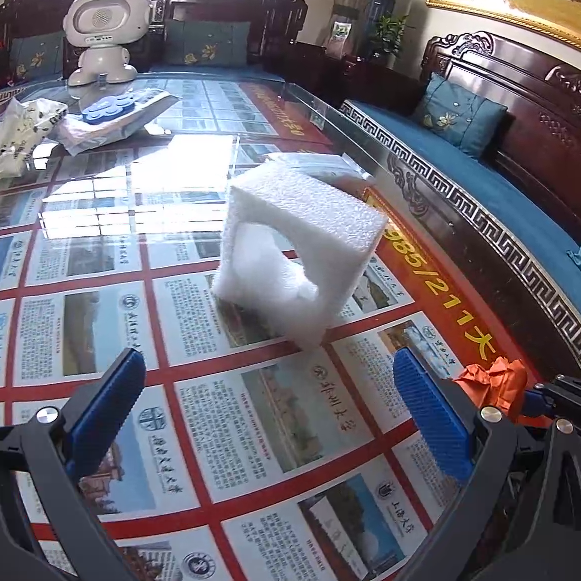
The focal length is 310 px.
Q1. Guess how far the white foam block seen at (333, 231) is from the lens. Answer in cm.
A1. about 14.1 centimeters

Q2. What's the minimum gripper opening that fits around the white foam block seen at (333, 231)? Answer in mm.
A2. about 80 millimeters

